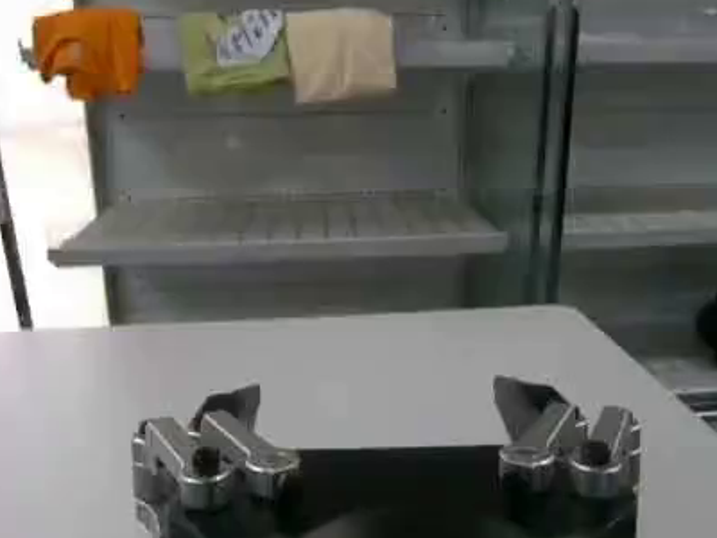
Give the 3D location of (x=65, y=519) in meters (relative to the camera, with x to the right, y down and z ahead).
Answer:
(-0.178, 0.152, 0.359)

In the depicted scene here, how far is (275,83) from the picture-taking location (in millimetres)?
1074

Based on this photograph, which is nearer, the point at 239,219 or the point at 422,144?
the point at 239,219

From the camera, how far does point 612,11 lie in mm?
1469

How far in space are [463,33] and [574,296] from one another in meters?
0.762

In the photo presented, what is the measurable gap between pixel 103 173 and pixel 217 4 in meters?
0.497

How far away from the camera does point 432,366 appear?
0.539 metres

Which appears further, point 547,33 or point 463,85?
point 463,85

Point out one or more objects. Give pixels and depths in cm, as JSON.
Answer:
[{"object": "shelf rack", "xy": [325, 226], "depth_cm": 127.1}]

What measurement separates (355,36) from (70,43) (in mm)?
499

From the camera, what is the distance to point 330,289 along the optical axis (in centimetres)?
157.3

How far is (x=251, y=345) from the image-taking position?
58.6 cm

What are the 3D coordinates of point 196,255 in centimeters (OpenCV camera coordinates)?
(-31.4, -2.6, 115.5)

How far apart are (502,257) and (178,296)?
837mm

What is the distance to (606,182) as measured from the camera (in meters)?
1.573

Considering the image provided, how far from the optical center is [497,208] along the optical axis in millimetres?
1289

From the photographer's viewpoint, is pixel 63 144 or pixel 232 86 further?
pixel 63 144

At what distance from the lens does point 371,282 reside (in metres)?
1.573
